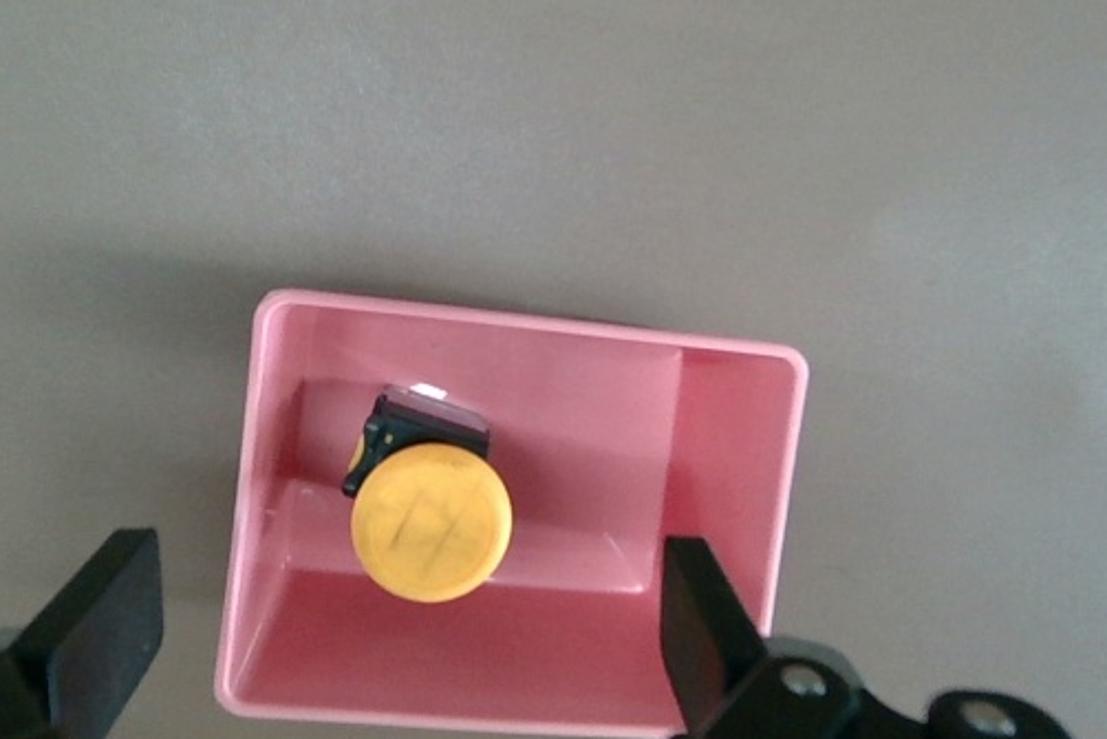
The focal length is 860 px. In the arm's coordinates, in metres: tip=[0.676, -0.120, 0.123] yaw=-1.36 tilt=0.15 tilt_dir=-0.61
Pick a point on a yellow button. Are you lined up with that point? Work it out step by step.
Yellow button: at (433, 517)
Spot straight below the gripper: (410, 495)
Offset right in the image ≈ 0.005 m
Offset up in the image ≈ -0.005 m
Image right, in the arm's axes = (cos(yaw), sin(yaw)) = (cos(-1.36), sin(-1.36)) = (0.209, -0.978)
Image up, in the arm's axes = (-sin(yaw), cos(yaw)) = (0.978, 0.209)
Move = offset right × image right + offset up × image up = 0.005 × (0.209, -0.978) + (-0.005) × (0.978, 0.209) = (-0.004, -0.006) m
Goal = tip + move = (0.676, -0.120) + (-0.004, -0.006) = (0.672, -0.126) m
Distance to move = √((-0.004)² + (-0.006)²) = 0.007 m
Lined up (within 0.02 m)? 0.007 < 0.02, so yes
